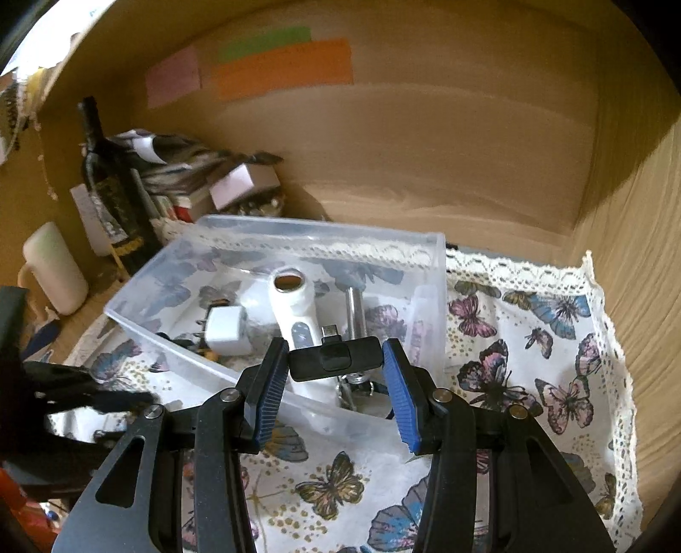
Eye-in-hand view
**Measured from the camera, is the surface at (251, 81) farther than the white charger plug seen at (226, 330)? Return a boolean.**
true

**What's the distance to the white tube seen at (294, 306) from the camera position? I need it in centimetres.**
21.0 centimeters

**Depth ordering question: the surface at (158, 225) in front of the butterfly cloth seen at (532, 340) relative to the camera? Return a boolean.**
false

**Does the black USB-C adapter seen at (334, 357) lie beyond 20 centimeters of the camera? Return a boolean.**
false

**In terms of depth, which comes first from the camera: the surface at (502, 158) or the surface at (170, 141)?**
the surface at (502, 158)

